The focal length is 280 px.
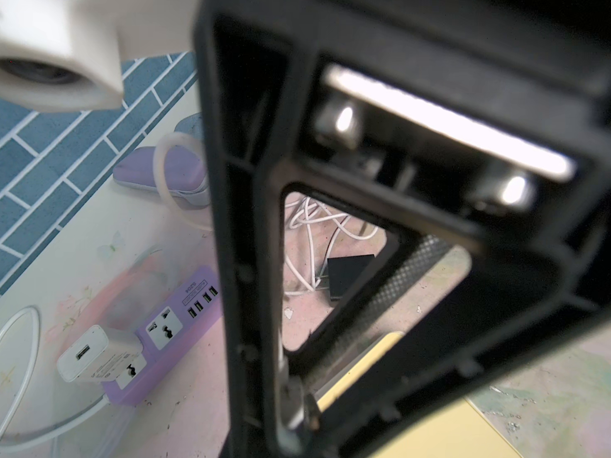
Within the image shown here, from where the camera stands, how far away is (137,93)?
1.520 ft

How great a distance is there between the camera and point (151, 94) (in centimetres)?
48.6

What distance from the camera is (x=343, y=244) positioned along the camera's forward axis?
13.47 inches

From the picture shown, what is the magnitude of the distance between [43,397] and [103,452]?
0.361ft

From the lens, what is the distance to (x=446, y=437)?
0.221m

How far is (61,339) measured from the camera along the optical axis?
12.69 inches

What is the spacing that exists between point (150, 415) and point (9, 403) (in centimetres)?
19.1

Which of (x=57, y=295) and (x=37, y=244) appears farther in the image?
(x=37, y=244)

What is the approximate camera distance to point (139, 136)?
488 mm

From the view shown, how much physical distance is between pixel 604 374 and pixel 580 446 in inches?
2.46

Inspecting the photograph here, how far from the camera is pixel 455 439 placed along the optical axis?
22.0 cm

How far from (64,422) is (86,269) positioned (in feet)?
0.589

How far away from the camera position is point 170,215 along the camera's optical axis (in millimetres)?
396

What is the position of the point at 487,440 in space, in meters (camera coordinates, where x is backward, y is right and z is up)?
(-0.219, 0.135, -0.149)

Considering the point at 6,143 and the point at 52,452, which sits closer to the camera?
the point at 52,452

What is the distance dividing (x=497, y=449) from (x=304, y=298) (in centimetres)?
19.1

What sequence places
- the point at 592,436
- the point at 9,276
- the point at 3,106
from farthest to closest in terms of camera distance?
the point at 9,276 > the point at 3,106 > the point at 592,436

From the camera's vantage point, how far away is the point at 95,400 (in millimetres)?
285

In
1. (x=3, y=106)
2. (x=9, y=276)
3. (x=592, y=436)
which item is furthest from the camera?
(x=9, y=276)

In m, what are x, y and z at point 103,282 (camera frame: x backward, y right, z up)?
(-0.356, -0.279, -0.069)

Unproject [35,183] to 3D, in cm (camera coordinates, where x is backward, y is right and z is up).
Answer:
(-36.9, -39.4, 6.2)

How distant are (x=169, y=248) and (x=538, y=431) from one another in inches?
16.62

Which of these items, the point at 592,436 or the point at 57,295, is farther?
the point at 57,295
